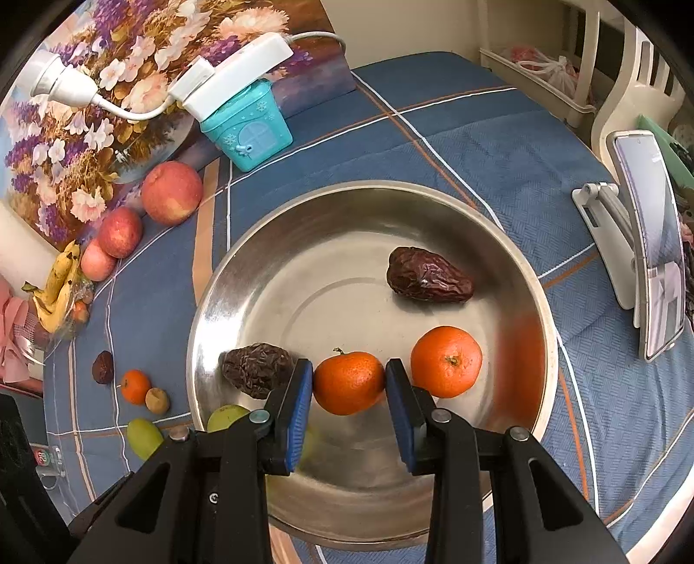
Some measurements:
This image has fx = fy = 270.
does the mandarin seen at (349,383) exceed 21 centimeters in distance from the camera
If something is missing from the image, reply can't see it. No.
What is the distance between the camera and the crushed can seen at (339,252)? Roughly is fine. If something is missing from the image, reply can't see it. can't see it
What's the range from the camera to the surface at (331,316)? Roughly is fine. 18 centimeters.
